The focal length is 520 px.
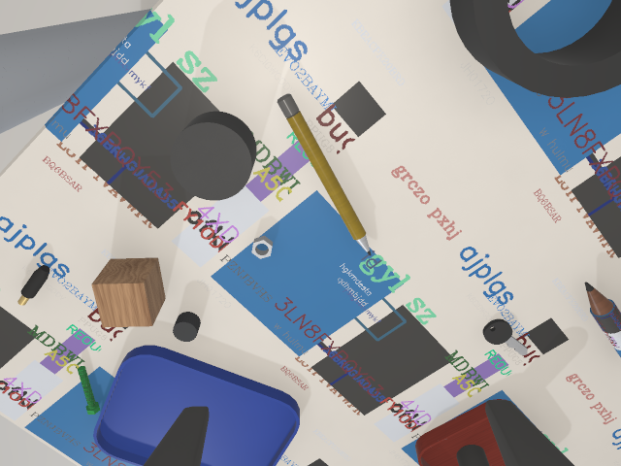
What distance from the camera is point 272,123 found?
31.6 cm

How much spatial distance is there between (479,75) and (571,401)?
27.3 centimetres

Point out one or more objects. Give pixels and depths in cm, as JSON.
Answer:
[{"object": "cap", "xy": [213, 155], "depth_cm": 29.7}, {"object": "key", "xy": [503, 335], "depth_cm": 37.9}, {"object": "block", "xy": [129, 292], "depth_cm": 33.1}, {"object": "nut", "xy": [262, 252], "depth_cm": 35.2}, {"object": "marker", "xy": [605, 316], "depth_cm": 35.5}, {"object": "pen", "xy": [323, 169], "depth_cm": 31.9}]

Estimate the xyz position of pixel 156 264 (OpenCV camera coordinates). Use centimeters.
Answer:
(-10.5, 2.2, 35.4)

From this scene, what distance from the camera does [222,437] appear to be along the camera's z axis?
428 mm

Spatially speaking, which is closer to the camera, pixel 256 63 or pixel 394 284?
pixel 256 63

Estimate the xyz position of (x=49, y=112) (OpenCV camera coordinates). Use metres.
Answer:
(-0.605, -0.281, 1.200)

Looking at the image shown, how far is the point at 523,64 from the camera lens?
253 mm

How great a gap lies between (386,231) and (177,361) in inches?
7.21

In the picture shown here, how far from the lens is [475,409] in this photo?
414 millimetres

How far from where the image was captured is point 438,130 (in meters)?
0.317

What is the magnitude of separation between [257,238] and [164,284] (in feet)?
0.256

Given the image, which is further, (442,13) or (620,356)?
(620,356)

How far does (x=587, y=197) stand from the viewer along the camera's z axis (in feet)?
1.099

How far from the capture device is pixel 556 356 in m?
0.392

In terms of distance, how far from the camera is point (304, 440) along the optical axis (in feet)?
1.421

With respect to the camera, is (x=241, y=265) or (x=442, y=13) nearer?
(x=442, y=13)

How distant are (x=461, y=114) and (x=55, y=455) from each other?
185.0 centimetres
